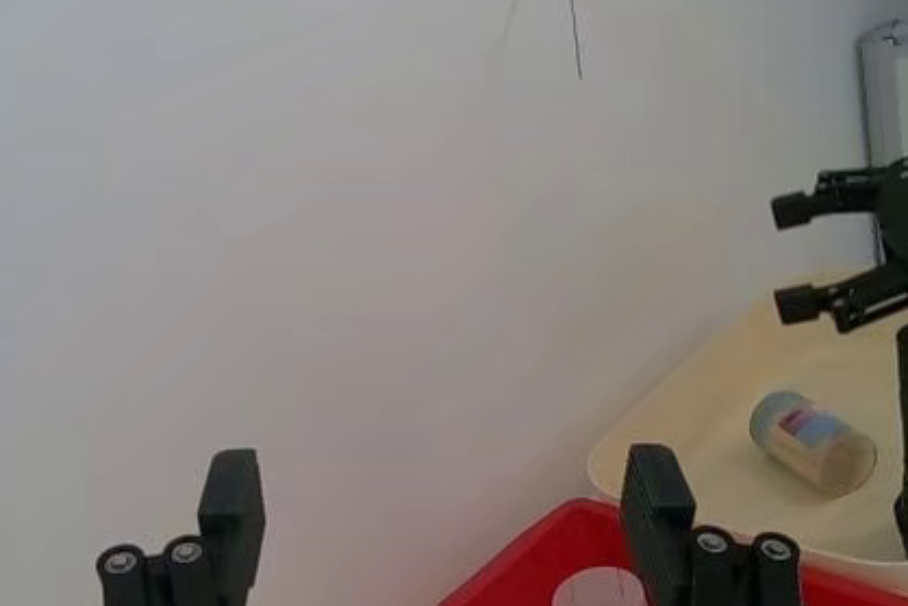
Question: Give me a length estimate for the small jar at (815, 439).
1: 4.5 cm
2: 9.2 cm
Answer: 2: 9.2 cm

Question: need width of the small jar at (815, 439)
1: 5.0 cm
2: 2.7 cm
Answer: 1: 5.0 cm

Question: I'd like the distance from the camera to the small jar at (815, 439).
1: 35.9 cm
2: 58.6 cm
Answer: 2: 58.6 cm

